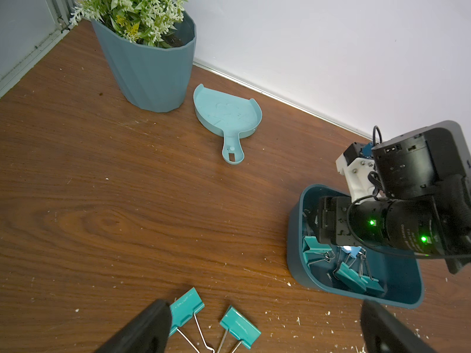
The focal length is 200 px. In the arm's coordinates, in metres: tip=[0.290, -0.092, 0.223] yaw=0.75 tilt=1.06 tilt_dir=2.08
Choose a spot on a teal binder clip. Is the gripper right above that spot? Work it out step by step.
Teal binder clip: at (235, 325)
Going straight down, the gripper lands at: (202, 310)
Offset right in the image ≈ 0.047 m
Offset up in the image ≈ -0.016 m
Image right, in the arm's axes = (cos(yaw), sin(yaw)) = (cos(0.75), sin(0.75)) = (0.732, 0.682)
Image up, in the arm's axes = (-sin(yaw), cos(yaw)) = (-0.682, 0.732)
Move = offset right · image right + offset up · image up = 0.047 · (0.732, 0.682) + (-0.016) · (-0.682, 0.732) = (0.045, 0.020) m
New position = tip + move = (0.290, -0.092) + (0.045, 0.020) = (0.335, -0.072) m
Length of the move = √(0.045² + 0.020²) = 0.049 m
Lined up (within 0.02 m)? 0.049 ≥ 0.02, so no
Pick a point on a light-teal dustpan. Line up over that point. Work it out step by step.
Light-teal dustpan: at (230, 115)
Going straight down, the gripper lands at: (202, 310)
Offset right in the image ≈ 0.009 m
Offset up in the image ≈ 0.344 m
Image right, in the arm's axes = (cos(yaw), sin(yaw)) = (cos(0.75), sin(0.75)) = (0.732, 0.682)
Image up, in the arm's axes = (-sin(yaw), cos(yaw)) = (-0.682, 0.732)
Move = offset right · image right + offset up · image up = 0.009 · (0.732, 0.682) + 0.344 · (-0.682, 0.732) = (-0.228, 0.258) m
New position = tip + move = (0.290, -0.092) + (-0.228, 0.258) = (0.062, 0.166) m
Length of the move = √((-0.228)² + 0.258²) = 0.344 m
Already lined up (within 0.02 m)? 0.344 ≥ 0.02, so no
